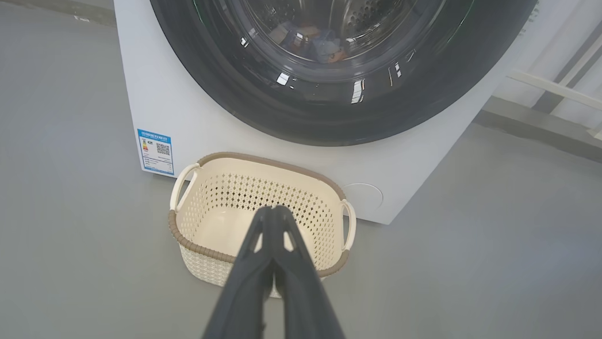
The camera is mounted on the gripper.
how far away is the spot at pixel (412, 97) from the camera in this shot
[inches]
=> ~15.9 inches
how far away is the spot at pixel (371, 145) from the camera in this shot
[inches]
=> ~19.8 inches
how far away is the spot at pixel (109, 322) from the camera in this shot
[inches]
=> ~15.3 inches
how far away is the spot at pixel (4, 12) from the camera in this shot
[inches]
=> ~31.0 inches
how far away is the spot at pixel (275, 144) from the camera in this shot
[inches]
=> ~20.1 inches
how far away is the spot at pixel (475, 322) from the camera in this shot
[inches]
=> ~21.4 inches
